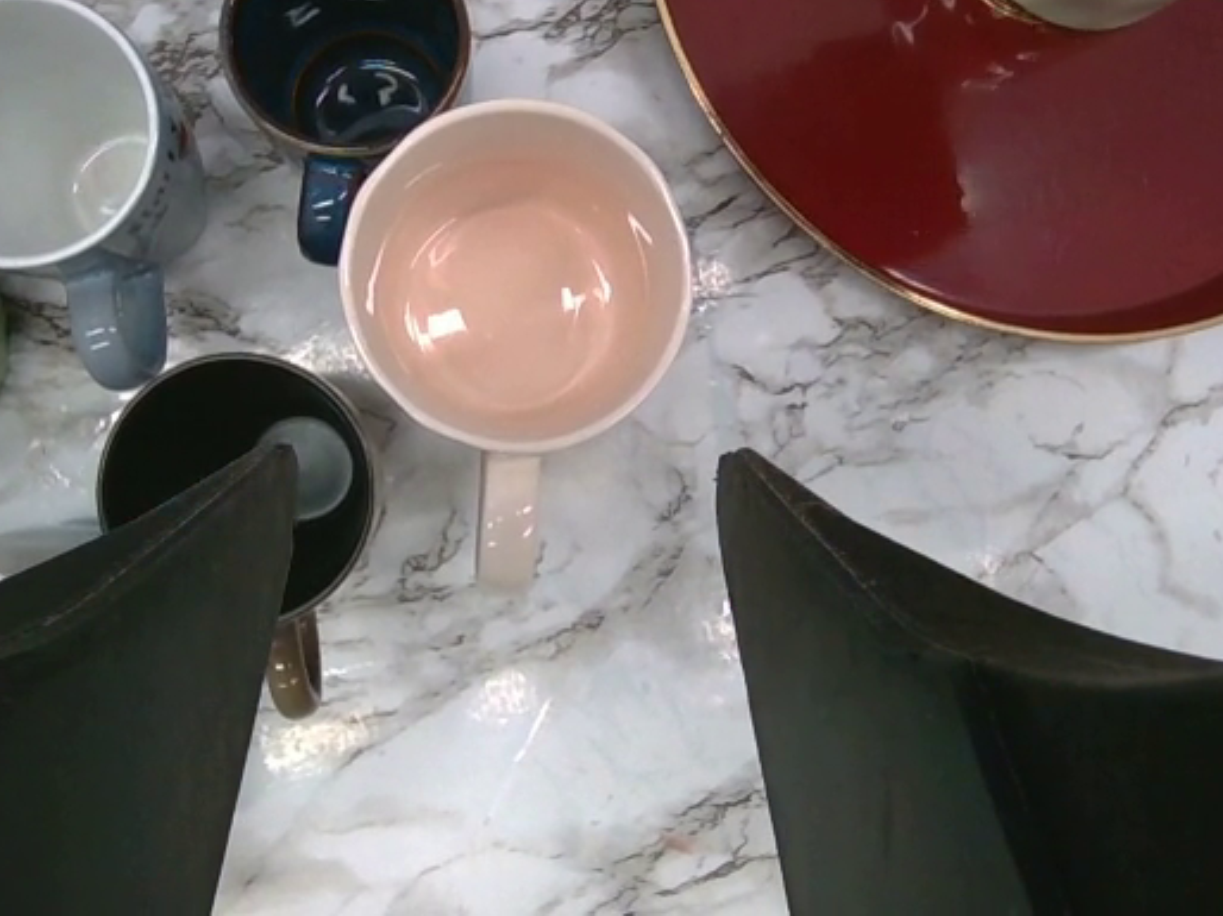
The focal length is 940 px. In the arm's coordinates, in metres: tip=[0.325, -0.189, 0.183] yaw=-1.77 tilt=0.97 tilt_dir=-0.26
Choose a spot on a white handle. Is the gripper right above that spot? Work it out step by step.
White handle: pixel (507, 477)
Where the gripper would land: (490, 461)
Error right in the image ≈ 0.004 m
Error up in the image ≈ -0.003 m
Image right, in the arm's axes = (cos(yaw), sin(yaw)) = (cos(-1.77), sin(-1.77)) = (-0.198, -0.980)
Image up, in the arm's axes = (-sin(yaw), cos(yaw)) = (0.980, -0.198)
Move = error right * image right + error up * image up = 0.004 * (-0.198, -0.980) + (-0.003) * (0.980, -0.198) = (-0.004, -0.003) m
New position = tip + move = (0.325, -0.189) + (-0.004, -0.003) = (0.321, -0.192) m
Distance to move = sqrt((-0.004)^2 + (-0.003)^2) = 0.005 m
Lined up (within 0.02 m)? 0.005 < 0.02, so yes
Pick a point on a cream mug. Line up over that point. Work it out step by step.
Cream mug: pixel (515, 274)
Where the gripper would land: (490, 461)
Error right in the image ≈ 0.010 m
Error up in the image ≈ 0.061 m
Image right, in the arm's axes = (cos(yaw), sin(yaw)) = (cos(-1.77), sin(-1.77)) = (-0.198, -0.980)
Image up, in the arm's axes = (-sin(yaw), cos(yaw)) = (0.980, -0.198)
Move = error right * image right + error up * image up = 0.010 * (-0.198, -0.980) + 0.061 * (0.980, -0.198) = (0.058, -0.022) m
New position = tip + move = (0.325, -0.189) + (0.058, -0.022) = (0.383, -0.211) m
Distance to move = sqrt(0.058^2 + (-0.022)^2) = 0.062 m
Already lined up (within 0.02 m)? 0.062 >= 0.02, so no
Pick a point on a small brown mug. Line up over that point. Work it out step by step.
Small brown mug: pixel (217, 405)
Where the gripper would land: (490, 461)
Error right in the image ≈ -0.075 m
Error up in the image ≈ 0.016 m
Image right, in the arm's axes = (cos(yaw), sin(yaw)) = (cos(-1.77), sin(-1.77)) = (-0.198, -0.980)
Image up, in the arm's axes = (-sin(yaw), cos(yaw)) = (0.980, -0.198)
Move = error right * image right + error up * image up = -0.075 * (-0.198, -0.980) + 0.016 * (0.980, -0.198) = (0.031, 0.070) m
New position = tip + move = (0.325, -0.189) + (0.031, 0.070) = (0.356, -0.119) m
Distance to move = sqrt(0.031^2 + 0.070^2) = 0.077 m
Already lined up (within 0.02 m)? 0.077 >= 0.02, so no
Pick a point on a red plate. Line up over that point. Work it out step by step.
Red plate: pixel (1026, 177)
Where the gripper would land: (490, 461)
Error right in the image ≈ 0.191 m
Error up in the image ≈ 0.097 m
Image right, in the arm's axes = (cos(yaw), sin(yaw)) = (cos(-1.77), sin(-1.77)) = (-0.198, -0.980)
Image up, in the arm's axes = (-sin(yaw), cos(yaw)) = (0.980, -0.198)
Move = error right * image right + error up * image up = 0.191 * (-0.198, -0.980) + 0.097 * (0.980, -0.198) = (0.057, -0.206) m
New position = tip + move = (0.325, -0.189) + (0.057, -0.206) = (0.382, -0.395) m
Distance to move = sqrt(0.057^2 + (-0.206)^2) = 0.214 m
Already lined up (within 0.02 m)? 0.214 >= 0.02, so no
